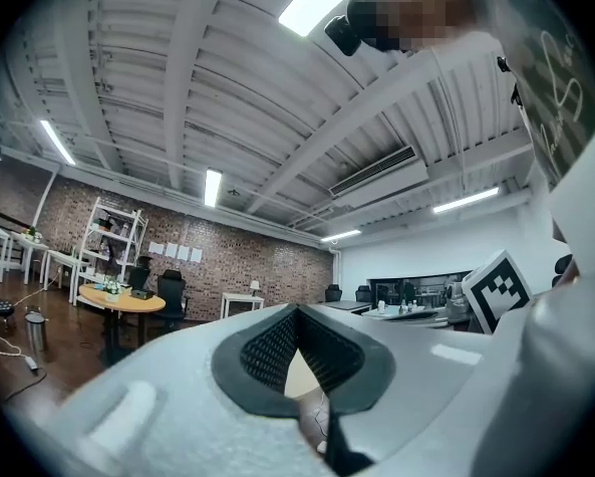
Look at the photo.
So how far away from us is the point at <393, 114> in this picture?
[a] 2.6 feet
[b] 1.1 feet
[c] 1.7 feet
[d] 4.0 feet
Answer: [d]
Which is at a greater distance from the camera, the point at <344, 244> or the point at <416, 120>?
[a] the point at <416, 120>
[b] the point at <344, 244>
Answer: [b]
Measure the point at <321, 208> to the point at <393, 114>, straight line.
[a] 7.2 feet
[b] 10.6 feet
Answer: [a]
